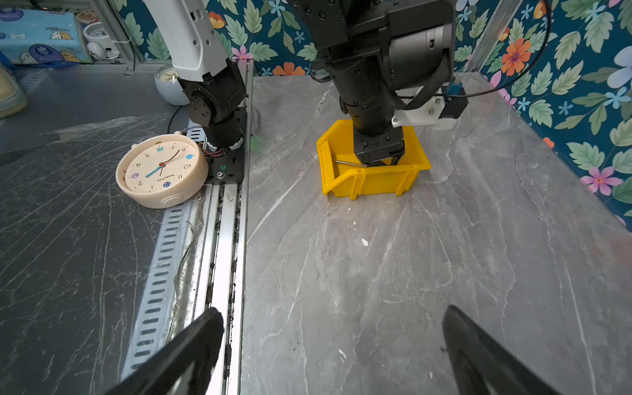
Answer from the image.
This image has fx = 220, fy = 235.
Q1. What lateral offset do the fingertips have to make up to be aligned with the round cream clock? Reply in plain English.
A1. Around 28 cm to the left.

Q2. Guess how far the round cream clock is from the lens. Reply in plain English.
A2. 37 cm or so.

